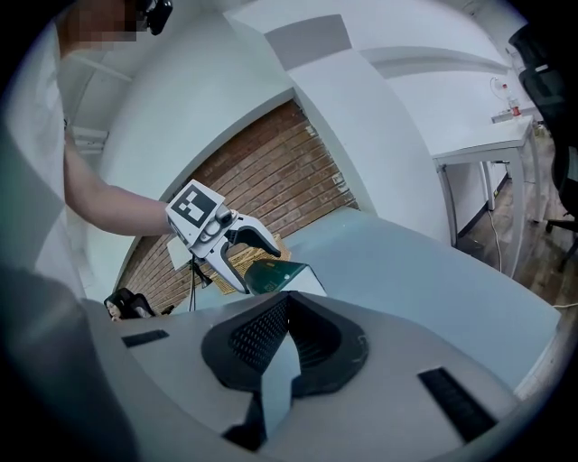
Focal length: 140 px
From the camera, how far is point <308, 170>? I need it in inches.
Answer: Roughly 28.3 inches.
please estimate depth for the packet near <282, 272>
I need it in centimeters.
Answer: It's roughly 20.2 centimeters from the lens.
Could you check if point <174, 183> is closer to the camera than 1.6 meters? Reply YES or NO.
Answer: YES.
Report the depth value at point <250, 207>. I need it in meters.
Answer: The camera is 0.801 meters from point <250, 207>.
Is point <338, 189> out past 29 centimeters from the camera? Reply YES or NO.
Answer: YES.
